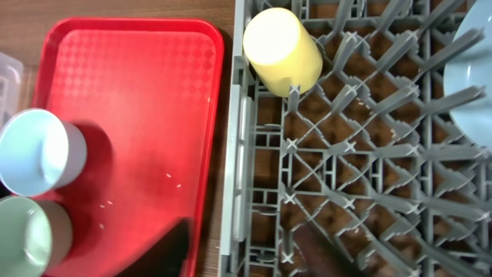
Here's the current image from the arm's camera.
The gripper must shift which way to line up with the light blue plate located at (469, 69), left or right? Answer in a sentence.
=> From the hand's current position, the light blue plate located at (469, 69) is to the right.
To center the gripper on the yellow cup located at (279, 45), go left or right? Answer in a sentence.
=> The lateral correction needed for the yellow cup located at (279, 45) is to the right.
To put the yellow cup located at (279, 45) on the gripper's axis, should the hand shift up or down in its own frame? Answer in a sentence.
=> For pointing at the yellow cup located at (279, 45), the required vertical shift in the gripper's frame is up.
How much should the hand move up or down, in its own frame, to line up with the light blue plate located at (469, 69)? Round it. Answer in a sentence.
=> The gripper's vertical error to the light blue plate located at (469, 69), expressed in its own frame, is 3 cm up.
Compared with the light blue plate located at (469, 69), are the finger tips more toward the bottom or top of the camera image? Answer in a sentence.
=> The finger tips are closer to the bottom edge than the light blue plate located at (469, 69).
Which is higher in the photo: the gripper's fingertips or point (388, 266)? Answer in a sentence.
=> The gripper's fingertips are higher in the photo.
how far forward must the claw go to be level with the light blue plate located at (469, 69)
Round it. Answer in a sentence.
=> The forward offset of the light blue plate located at (469, 69) from the gripper's fingertips along the gripper's axis is 20 cm.
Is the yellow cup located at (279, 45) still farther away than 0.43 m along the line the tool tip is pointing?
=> Nope.
